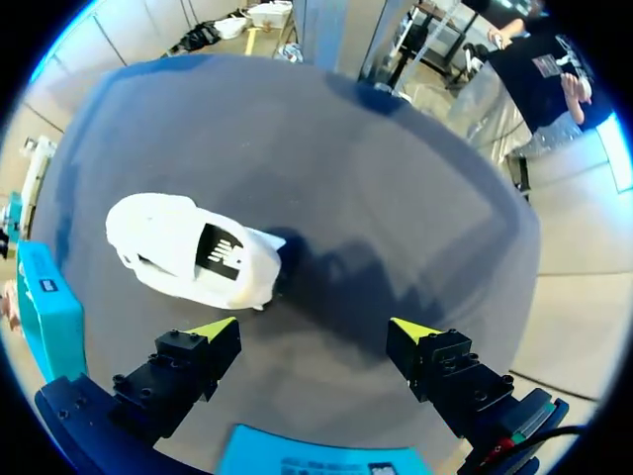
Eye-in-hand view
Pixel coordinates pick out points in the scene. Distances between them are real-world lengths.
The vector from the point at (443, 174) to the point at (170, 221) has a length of forty centimetres.
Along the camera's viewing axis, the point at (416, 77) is one hundred twenty-six centimetres out.
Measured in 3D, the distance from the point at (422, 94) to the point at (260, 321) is one hundred ninety-one centimetres.
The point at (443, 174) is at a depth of thirty centimetres.
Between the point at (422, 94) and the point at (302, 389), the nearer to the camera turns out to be the point at (302, 389).
